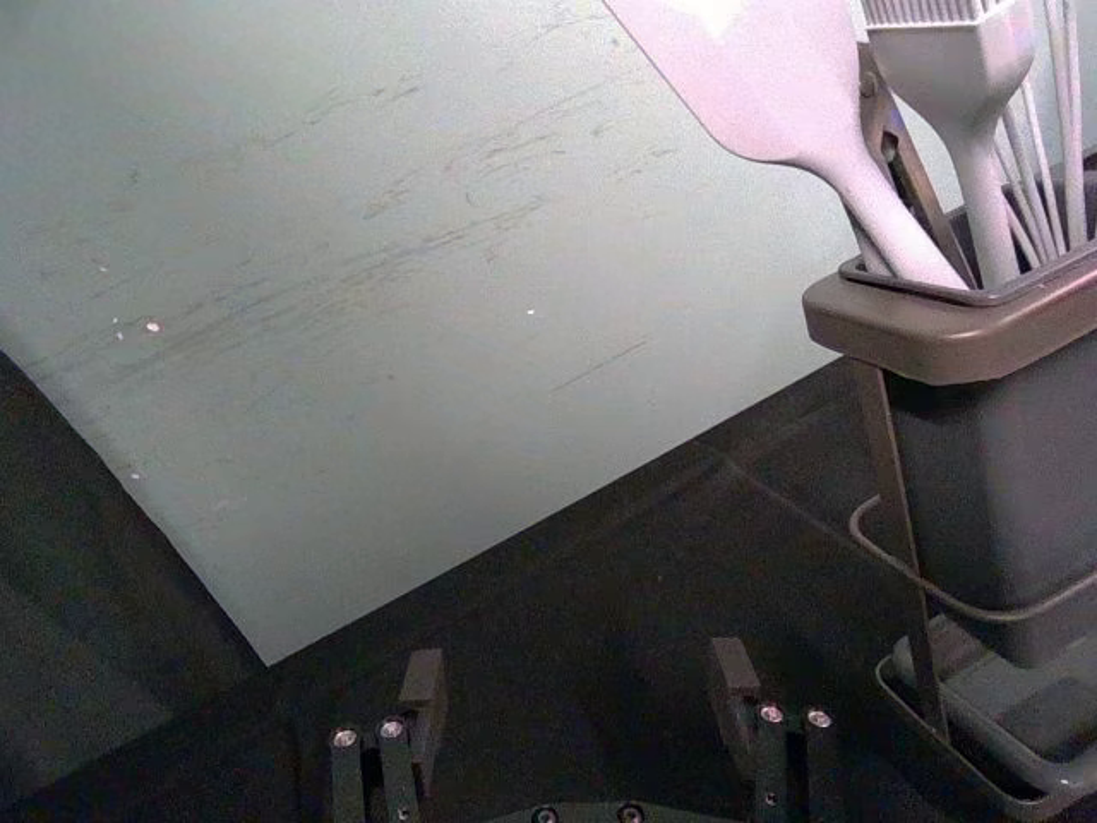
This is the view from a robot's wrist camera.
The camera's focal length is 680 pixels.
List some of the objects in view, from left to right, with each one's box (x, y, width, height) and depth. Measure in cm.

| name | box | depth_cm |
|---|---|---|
| pink spatula | [605, 0, 362, 290] | 15.0 |
| dark grey utensil holder | [804, 247, 293, 420] | 15.3 |
| metal tongs | [850, 43, 130, 245] | 16.4 |
| white basting brush | [862, 0, 173, 286] | 13.5 |

